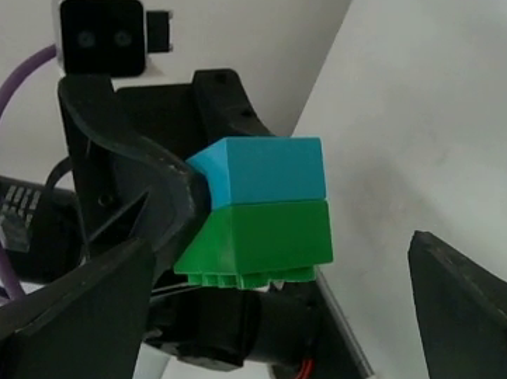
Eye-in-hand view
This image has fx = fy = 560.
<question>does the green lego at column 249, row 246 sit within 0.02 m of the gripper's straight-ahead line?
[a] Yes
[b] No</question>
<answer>[a]</answer>
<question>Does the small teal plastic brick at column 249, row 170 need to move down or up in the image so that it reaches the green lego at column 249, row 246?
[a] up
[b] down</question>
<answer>[b]</answer>
